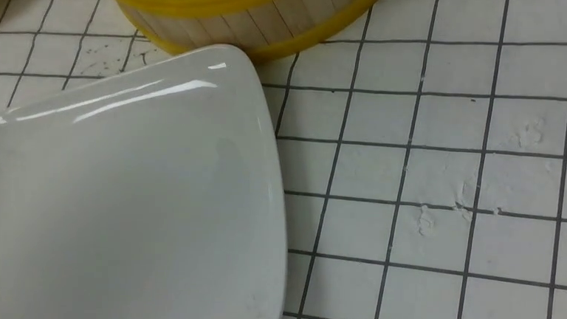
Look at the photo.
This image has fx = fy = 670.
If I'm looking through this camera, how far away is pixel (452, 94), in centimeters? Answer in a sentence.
From the lens, pixel (452, 94) is about 43.1 centimeters away.

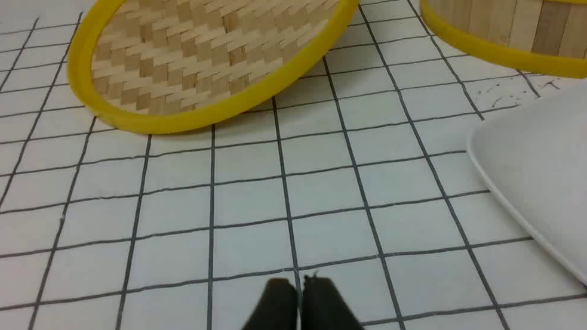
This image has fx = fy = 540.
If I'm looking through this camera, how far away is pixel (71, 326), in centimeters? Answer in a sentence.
From the lens, pixel (71, 326) is about 27.9 centimeters away.

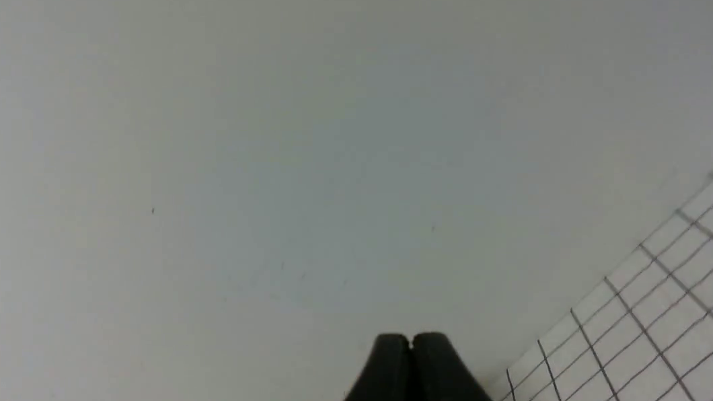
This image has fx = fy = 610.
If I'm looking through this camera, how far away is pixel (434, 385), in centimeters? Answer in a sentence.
From the lens, pixel (434, 385) is about 9.2 centimeters away.

